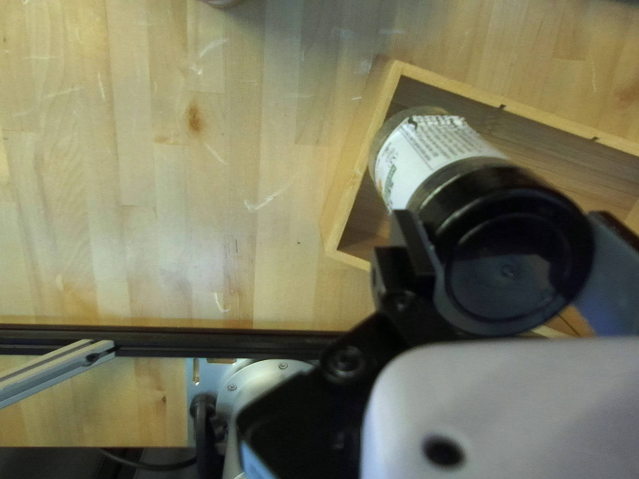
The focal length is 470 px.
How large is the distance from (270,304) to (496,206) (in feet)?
1.07

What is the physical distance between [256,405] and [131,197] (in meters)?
0.33

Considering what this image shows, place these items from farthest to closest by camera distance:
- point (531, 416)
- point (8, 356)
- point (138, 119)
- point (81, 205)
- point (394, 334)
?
point (8, 356) > point (81, 205) > point (138, 119) > point (394, 334) > point (531, 416)

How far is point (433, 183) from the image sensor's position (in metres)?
0.16

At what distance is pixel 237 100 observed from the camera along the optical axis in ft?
1.19

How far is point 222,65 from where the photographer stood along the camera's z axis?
352mm

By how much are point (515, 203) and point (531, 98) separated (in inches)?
11.25

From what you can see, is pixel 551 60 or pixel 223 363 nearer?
pixel 551 60

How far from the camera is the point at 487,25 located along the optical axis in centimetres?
35.5

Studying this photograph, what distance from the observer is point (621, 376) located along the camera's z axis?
0.08 m

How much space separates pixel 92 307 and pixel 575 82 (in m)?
0.46

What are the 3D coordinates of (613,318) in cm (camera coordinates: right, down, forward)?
(8.8, 2.4, 14.0)

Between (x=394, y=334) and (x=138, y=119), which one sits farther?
(x=138, y=119)

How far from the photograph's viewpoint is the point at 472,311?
0.15 meters

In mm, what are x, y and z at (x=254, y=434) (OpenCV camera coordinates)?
(-13, 40, 96)

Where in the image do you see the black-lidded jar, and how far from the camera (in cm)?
[439,160], 17.4 cm

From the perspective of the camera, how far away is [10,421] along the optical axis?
1.558ft

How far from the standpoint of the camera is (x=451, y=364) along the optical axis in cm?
8.9
